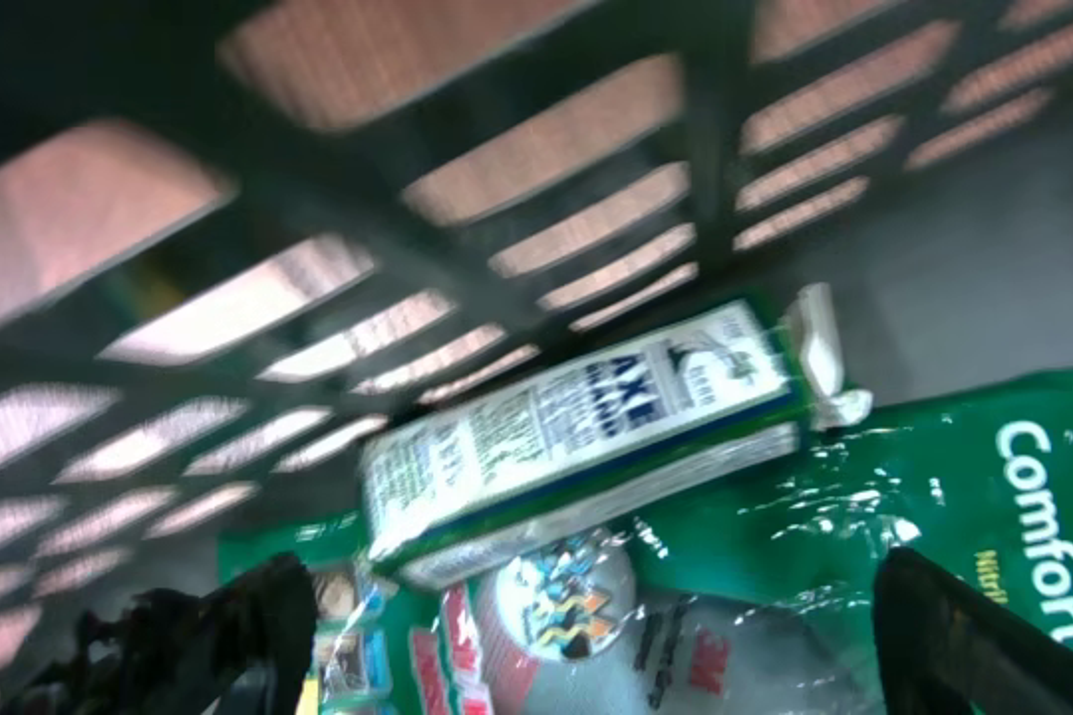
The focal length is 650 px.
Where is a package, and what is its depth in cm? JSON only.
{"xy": [668, 410], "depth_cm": 11.9}
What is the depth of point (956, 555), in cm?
13.4
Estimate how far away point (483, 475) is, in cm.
12.2
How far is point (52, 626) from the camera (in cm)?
15.8
